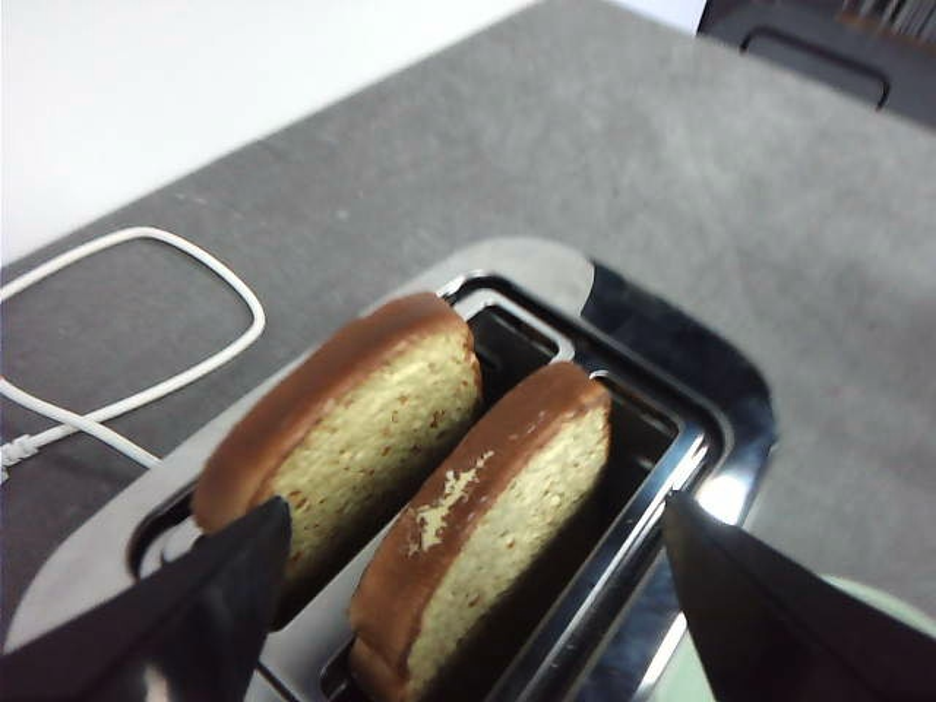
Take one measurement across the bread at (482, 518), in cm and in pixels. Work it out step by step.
Physical size ≈ 10.4 cm
Edges: (355, 676), (593, 382)
Apparent size = sqrt((593 - 355)^2 + (676 - 382)^2) = 378 px
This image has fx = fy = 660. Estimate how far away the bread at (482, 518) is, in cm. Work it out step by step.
Distance = focal length * physical size / apparent size = 660 * 10.4 / 378 = 18.2 cm
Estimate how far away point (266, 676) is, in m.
0.17
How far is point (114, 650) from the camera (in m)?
0.07
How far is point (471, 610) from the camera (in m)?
0.19
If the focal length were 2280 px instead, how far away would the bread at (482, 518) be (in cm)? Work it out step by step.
Distance = focal length * physical size / apparent size = 2280 * 10.4 / 378 = 62.7 cm
